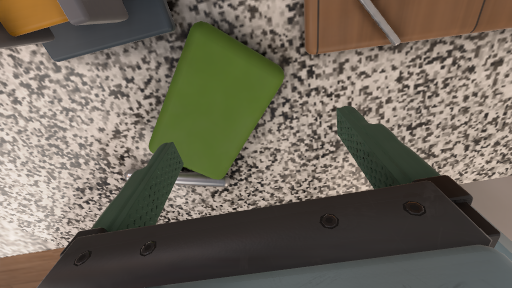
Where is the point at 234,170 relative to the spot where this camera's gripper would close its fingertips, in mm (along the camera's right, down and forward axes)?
(-28, 40, 150)

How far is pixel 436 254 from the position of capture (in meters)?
0.045

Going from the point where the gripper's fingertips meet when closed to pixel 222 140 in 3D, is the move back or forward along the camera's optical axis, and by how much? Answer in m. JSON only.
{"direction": "forward", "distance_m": 0.096}

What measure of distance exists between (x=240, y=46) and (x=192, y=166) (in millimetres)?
146

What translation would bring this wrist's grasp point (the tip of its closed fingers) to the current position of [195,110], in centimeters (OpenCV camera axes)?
(-6.2, -3.1, 7.8)

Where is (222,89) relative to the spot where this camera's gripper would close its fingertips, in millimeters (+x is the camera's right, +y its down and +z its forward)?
(-32, -50, 66)

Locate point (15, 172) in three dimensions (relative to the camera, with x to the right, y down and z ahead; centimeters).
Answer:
(-32.9, 3.9, 30.4)

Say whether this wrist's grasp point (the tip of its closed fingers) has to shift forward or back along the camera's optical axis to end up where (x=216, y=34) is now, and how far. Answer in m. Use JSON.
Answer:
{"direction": "forward", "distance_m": 0.045}

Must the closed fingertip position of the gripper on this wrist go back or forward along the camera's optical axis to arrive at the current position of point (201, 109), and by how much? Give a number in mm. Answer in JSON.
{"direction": "forward", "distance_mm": 77}

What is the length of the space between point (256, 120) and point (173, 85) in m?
0.090

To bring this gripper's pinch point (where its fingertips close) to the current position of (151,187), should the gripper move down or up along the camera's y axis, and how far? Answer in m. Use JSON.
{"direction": "down", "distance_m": 0.027}

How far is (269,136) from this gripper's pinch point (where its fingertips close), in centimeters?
12.4

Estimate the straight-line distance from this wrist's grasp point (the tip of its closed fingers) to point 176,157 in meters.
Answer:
0.056

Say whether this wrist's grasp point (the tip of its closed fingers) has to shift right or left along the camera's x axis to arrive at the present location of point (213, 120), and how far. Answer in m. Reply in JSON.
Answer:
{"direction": "left", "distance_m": 0.044}

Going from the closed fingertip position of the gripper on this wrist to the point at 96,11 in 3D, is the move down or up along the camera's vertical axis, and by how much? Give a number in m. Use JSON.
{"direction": "up", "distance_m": 0.076}

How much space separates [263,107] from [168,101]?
3.83 inches

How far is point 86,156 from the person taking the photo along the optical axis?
0.953 ft

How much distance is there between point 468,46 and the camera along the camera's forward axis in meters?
0.223

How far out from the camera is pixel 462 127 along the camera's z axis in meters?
0.270

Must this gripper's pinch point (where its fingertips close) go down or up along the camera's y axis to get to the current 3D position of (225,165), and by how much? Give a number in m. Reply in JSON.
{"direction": "down", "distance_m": 0.030}
